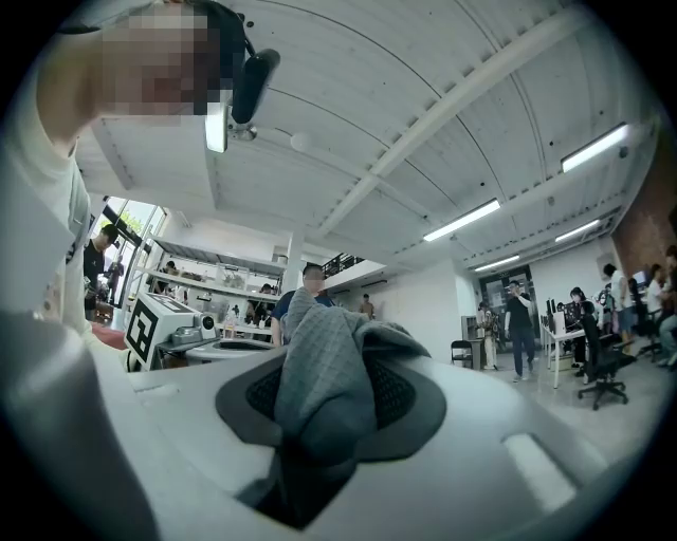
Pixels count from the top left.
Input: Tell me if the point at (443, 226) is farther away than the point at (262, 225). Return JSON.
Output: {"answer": false}
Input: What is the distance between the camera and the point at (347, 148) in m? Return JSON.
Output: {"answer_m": 1.52}
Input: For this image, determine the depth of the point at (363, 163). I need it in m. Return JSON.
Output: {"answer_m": 1.69}
